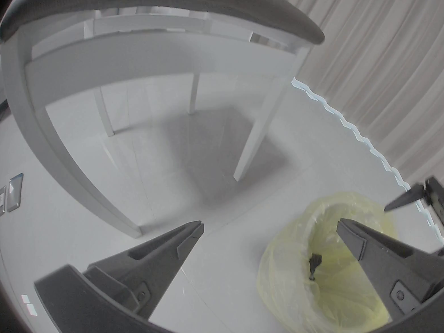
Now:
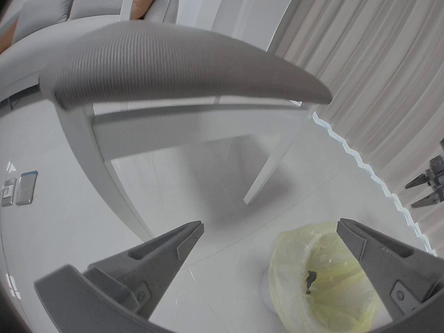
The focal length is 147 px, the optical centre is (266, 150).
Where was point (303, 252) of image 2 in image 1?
[303, 231]
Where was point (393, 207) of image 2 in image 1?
[394, 182]
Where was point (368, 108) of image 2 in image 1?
[364, 79]
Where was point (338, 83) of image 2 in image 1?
[331, 54]
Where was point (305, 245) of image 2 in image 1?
[305, 222]
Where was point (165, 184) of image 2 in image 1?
[146, 166]
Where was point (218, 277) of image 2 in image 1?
[209, 265]
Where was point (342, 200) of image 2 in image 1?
[341, 174]
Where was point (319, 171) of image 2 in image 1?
[316, 144]
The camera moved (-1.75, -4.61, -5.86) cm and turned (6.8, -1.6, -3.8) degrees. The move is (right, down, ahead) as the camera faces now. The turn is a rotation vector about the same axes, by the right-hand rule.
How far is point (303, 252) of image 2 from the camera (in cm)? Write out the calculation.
In image 1: (303, 231)
Lens distortion: too large to triangulate
Estimated depth ≈ 22.9 cm
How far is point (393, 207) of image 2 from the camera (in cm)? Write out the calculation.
In image 1: (394, 182)
Lens distortion: too large to triangulate
Estimated depth ≈ 97.3 cm
